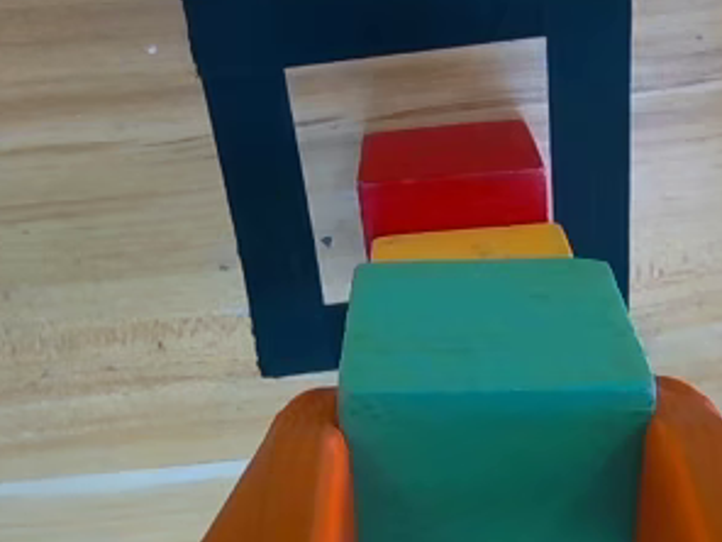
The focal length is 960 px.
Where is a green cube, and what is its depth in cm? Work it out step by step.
Pixel: (493, 379)
Opposite edges: (347, 440), (642, 440)
Size in pixels = 642 - 347 = 295 px
Physical size ≈ 3.8 cm
Depth = focal length × physical size / size in pixels = 960 × 3.8 / 295 = 12.4 cm
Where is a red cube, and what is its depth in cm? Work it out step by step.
Pixel: (457, 174)
Opposite edges: (360, 194), (540, 162)
Size in pixels = √((540 - 360)² + (194 - 162)²) = 183 px
Physical size ≈ 3.8 cm
Depth = focal length × physical size / size in pixels = 960 × 3.8 / 183 = 19.9 cm
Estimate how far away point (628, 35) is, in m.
0.23
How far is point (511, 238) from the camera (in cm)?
18.2
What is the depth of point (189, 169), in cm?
23.8
